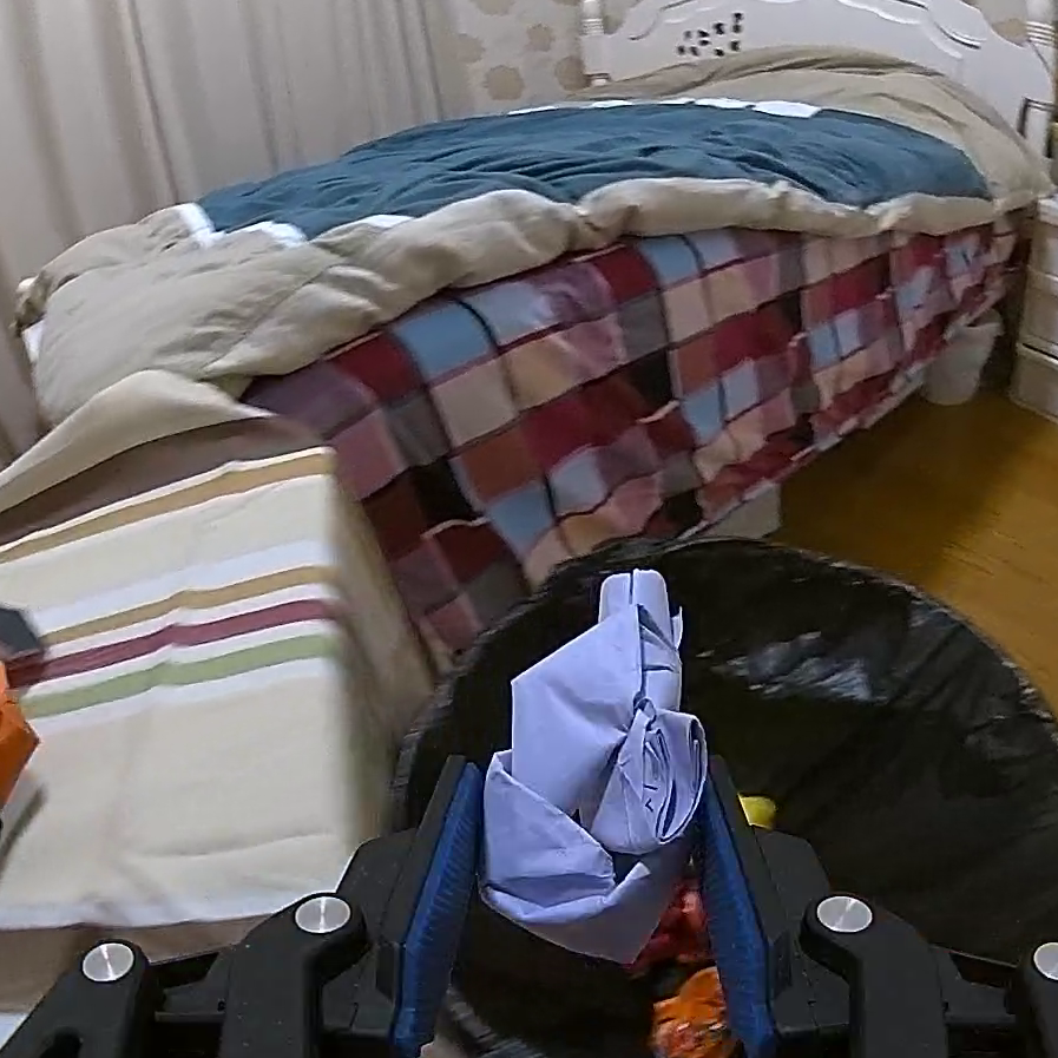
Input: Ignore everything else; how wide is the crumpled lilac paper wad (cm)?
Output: 3.3 centimetres
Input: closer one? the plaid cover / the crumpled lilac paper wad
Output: the crumpled lilac paper wad
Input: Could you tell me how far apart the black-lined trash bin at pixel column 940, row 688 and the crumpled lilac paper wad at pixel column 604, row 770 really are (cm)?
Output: 24.6 centimetres
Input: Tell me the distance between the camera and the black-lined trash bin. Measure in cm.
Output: 30.0 centimetres
